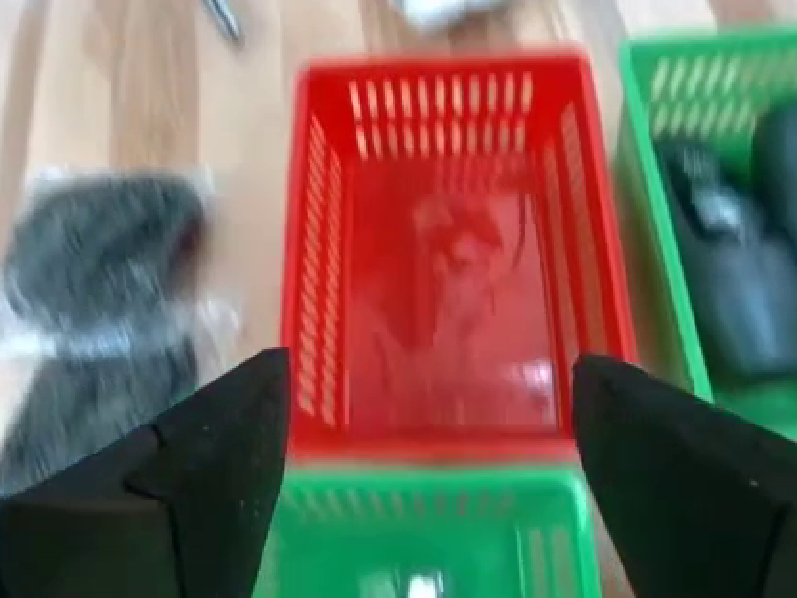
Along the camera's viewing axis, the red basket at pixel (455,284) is twenty-seven centimetres out.
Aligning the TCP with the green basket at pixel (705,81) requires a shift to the right.
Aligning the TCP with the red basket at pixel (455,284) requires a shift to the right.
